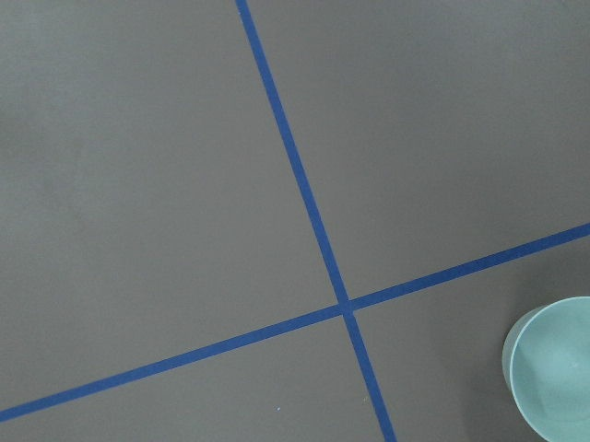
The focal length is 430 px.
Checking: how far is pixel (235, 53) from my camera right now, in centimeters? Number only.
39.1
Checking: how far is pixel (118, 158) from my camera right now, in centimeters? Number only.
39.4
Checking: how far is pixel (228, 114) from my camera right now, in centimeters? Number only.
38.9
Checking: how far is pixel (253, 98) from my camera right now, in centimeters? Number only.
38.8
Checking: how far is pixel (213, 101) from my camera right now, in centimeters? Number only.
39.0
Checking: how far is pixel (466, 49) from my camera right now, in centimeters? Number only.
37.8
